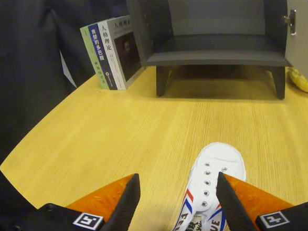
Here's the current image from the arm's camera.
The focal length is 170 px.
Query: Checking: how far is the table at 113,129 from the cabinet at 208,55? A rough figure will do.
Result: about 0.28 meters
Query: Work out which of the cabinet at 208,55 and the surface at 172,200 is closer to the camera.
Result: the surface at 172,200
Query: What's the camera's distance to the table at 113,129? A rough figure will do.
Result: about 0.39 meters
